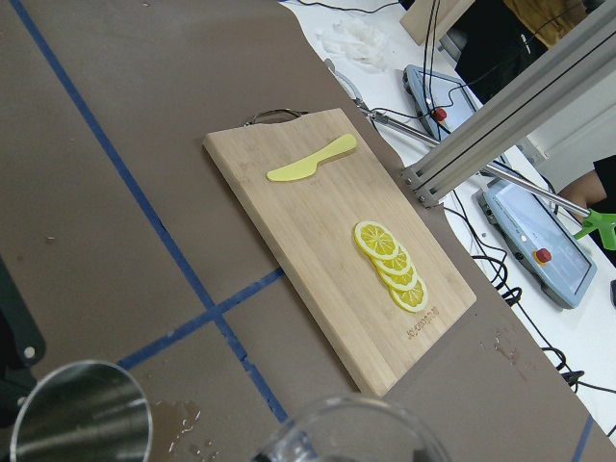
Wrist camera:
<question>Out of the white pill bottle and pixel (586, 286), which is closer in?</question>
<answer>Not in view.</answer>
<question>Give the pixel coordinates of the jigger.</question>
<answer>(82, 417)</answer>
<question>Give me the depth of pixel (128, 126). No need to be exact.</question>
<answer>Approximately 46 cm.</answer>
